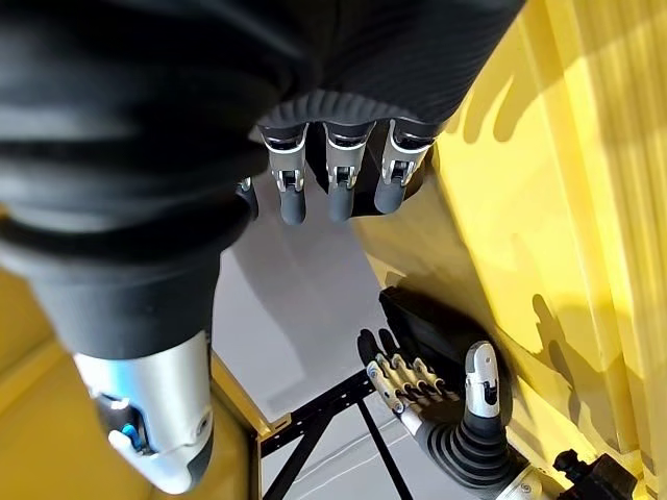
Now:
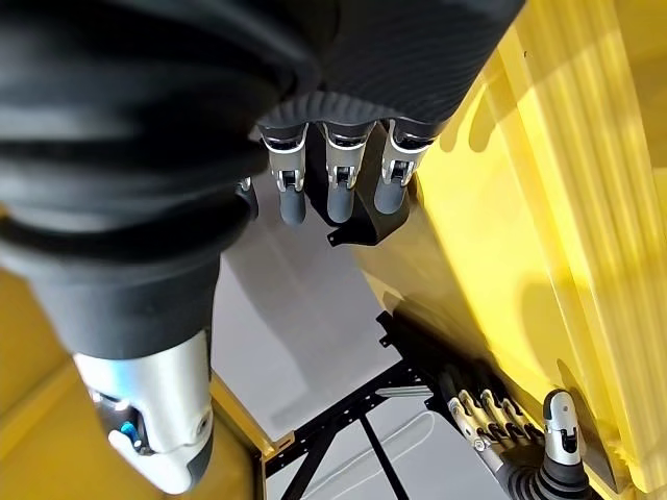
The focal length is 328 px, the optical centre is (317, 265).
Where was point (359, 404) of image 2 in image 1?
[356, 389]
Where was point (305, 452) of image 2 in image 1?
[301, 434]
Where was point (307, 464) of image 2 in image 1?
[302, 447]
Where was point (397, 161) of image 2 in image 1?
on the gripper
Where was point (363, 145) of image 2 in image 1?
on the gripper
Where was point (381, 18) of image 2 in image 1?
on the gripper
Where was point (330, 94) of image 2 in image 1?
on the gripper
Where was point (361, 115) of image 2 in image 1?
on the gripper
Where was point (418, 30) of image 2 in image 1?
on the gripper
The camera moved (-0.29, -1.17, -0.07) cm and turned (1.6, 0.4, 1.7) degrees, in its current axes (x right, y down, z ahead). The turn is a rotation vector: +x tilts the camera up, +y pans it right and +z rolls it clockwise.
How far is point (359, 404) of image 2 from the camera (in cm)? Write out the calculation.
In image 1: (356, 389)
Lens distortion: small
Corrected for the turn = (356, 389) rotated by (-1.6, -0.4, -1.7) degrees = (358, 398)
Shift in y = 398 - 404 = -6 px, too small to triangulate
Depth ~ 68.0 cm
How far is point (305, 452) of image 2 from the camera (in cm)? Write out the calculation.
In image 1: (301, 434)
Lens distortion: small
Corrected for the turn = (301, 434) rotated by (-1.6, -0.4, -1.7) degrees = (304, 446)
Shift in y = 446 - 452 = -6 px, too small to triangulate
Depth ~ 65.2 cm
